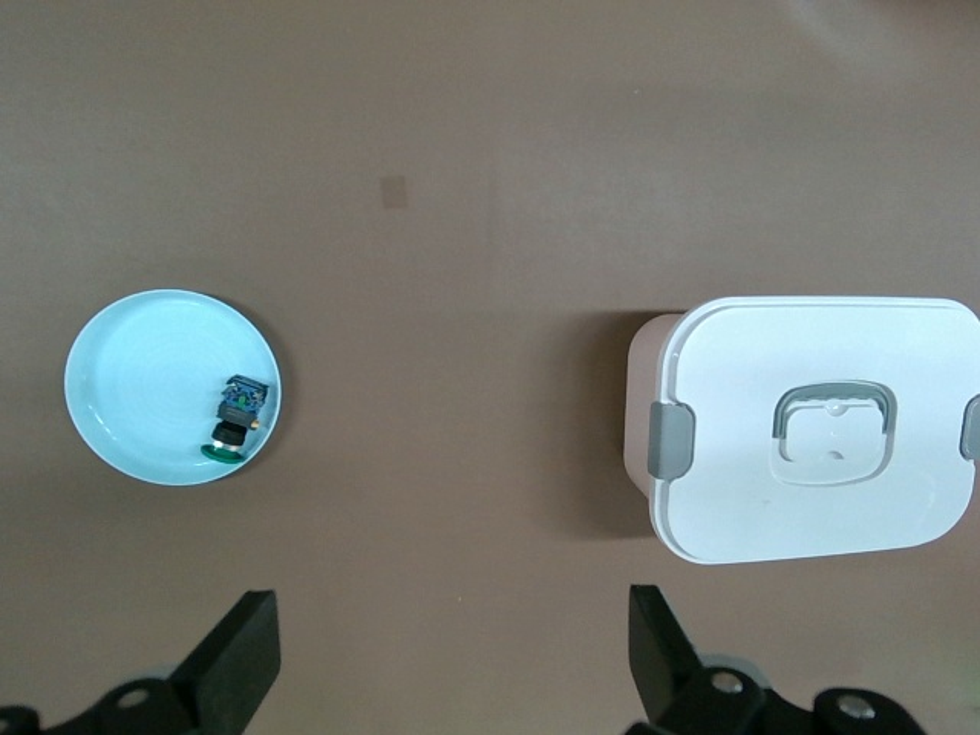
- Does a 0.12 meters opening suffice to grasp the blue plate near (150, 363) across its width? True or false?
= false
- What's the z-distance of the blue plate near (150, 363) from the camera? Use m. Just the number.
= 0.551
